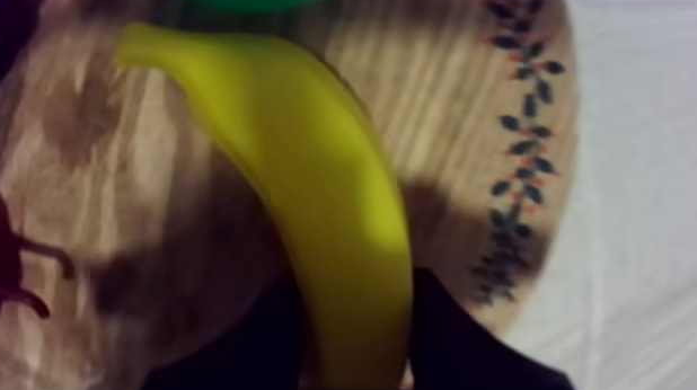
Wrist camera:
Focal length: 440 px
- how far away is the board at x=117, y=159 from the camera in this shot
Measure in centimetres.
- The z-distance from the camera to the board at x=117, y=159 is 12.2 cm.
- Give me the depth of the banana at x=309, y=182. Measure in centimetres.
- In this image, the depth of the banana at x=309, y=182 is roughly 10.4 cm.
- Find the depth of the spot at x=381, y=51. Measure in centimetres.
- The estimated depth of the spot at x=381, y=51 from the camera is 12.8 cm.
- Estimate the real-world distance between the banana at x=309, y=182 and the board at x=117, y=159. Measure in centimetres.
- The banana at x=309, y=182 and the board at x=117, y=159 are 6.5 cm apart.
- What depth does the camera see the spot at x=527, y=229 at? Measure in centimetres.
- From the viewpoint of this photo, the spot at x=527, y=229 is 14.5 cm away.
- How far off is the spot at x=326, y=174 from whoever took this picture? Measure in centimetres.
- The spot at x=326, y=174 sits 10.3 cm from the camera.
